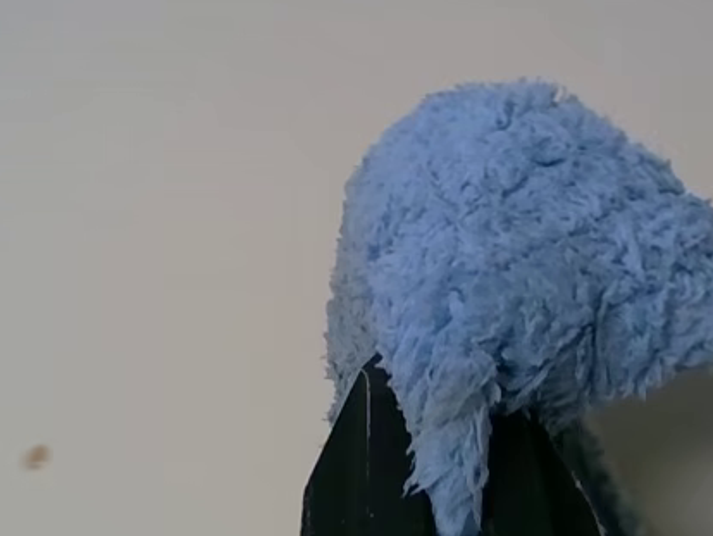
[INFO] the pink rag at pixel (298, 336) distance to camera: Pink rag not found.
